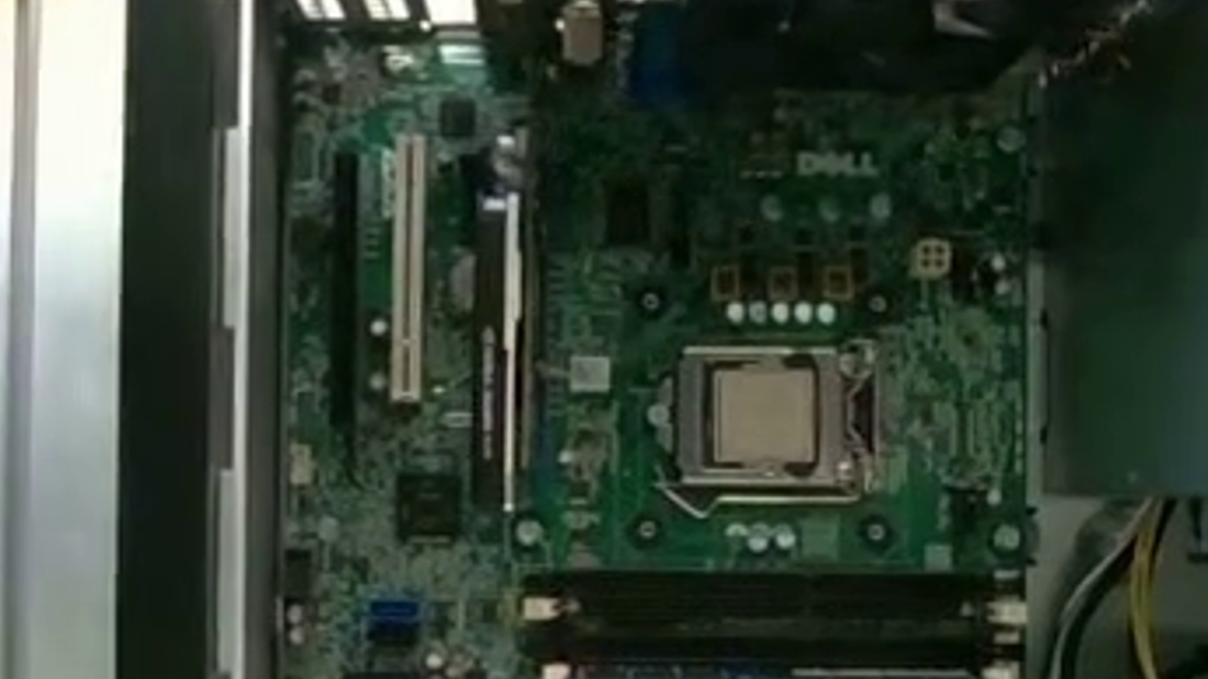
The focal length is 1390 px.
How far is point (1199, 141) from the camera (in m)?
0.349
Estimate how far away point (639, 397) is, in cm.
45.5
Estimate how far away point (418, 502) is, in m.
0.452
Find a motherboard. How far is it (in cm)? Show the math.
Location: (656, 383)
Edges: (287, 394), (1029, 429)
Apparent size = √((1029 - 287)² + (429 - 394)²) = 743 px
True size ≈ 24.4 cm
Depth = focal length · true size / apparent size = 1390 · 24.4 / 743 = 45.6 cm
